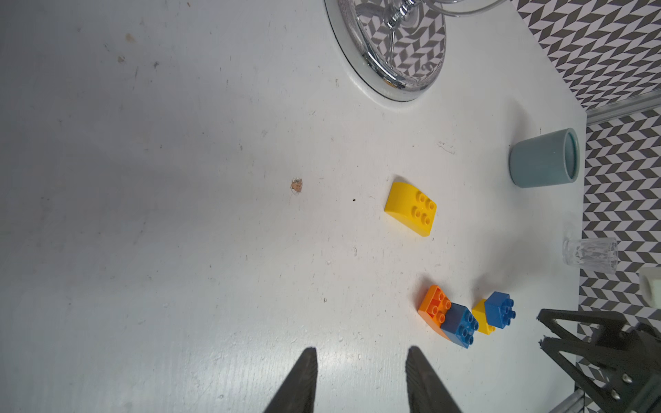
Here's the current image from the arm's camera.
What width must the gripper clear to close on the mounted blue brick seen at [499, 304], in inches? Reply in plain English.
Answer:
I'd say 1.4 inches.
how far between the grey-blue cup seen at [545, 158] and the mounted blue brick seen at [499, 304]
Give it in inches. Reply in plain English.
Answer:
Approximately 8.7 inches.
